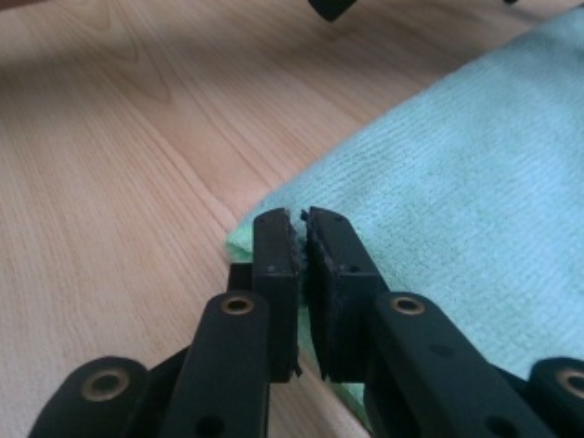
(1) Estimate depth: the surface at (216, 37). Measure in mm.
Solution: 205 mm
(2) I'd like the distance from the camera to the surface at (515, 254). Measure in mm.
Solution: 105 mm
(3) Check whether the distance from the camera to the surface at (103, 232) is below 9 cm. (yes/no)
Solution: no
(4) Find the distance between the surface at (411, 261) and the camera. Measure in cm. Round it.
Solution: 10 cm
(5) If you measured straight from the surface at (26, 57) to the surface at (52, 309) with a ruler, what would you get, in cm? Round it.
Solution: 15 cm
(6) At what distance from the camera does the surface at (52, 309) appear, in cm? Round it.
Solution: 12 cm
